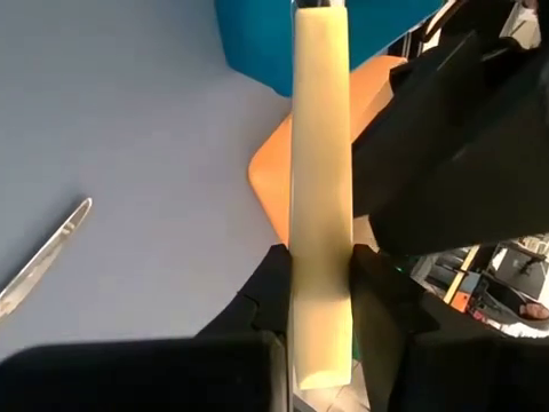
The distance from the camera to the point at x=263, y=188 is 33.2 cm.
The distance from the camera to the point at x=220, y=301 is 37.3 cm.
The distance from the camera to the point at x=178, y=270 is 30.9 cm.
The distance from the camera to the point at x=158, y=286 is 29.6 cm.
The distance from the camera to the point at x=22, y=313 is 21.5 cm.
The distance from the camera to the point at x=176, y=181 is 27.1 cm.
